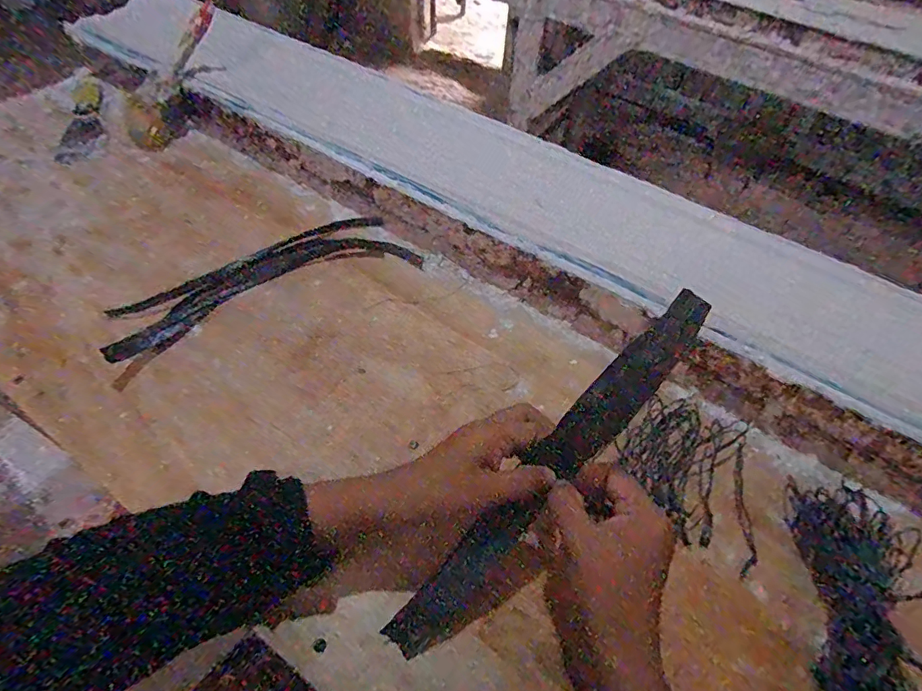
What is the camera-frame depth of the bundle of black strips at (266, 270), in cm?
49.8
